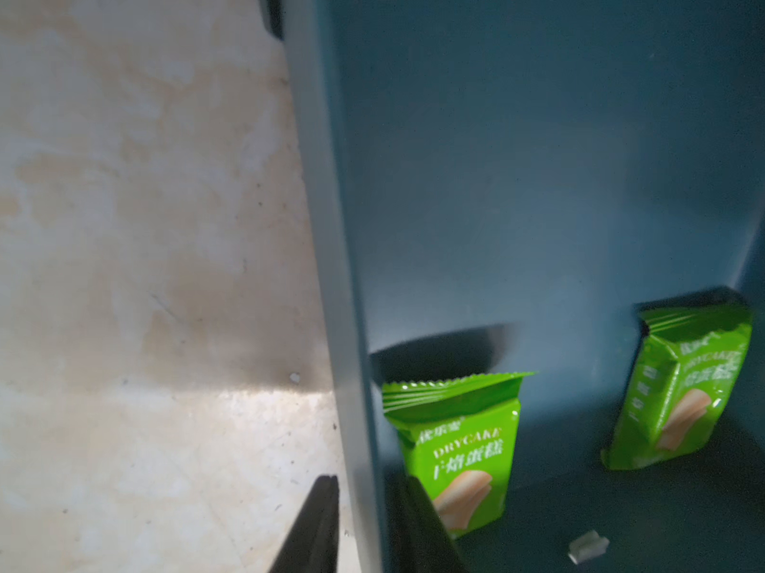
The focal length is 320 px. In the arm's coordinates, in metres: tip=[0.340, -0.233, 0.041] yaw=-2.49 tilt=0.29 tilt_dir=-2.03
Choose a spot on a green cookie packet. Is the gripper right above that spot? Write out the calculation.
Green cookie packet: at (696, 343)
Going straight down, the gripper lands at: (332, 410)
Error right in the picture ≈ 0.138 m
Error up in the picture ≈ 0.021 m
Picture right, in the arm's axes = (cos(yaw), sin(yaw)) = (cos(-2.49), sin(-2.49)) = (-0.795, -0.606)
Picture up, in the arm's axes = (-sin(yaw), cos(yaw)) = (0.606, -0.795)
Move = error right * picture right + error up * picture up = 0.138 * (-0.795, -0.606) + 0.021 * (0.606, -0.795) = (-0.097, -0.100) m
Target = tip + move = (0.340, -0.233) + (-0.097, -0.100) = (0.243, -0.333) m
Distance to move = sqrt((-0.097)^2 + (-0.100)^2) = 0.139 m
Lined up (within 0.02 m)? 0.139 >= 0.02, so no
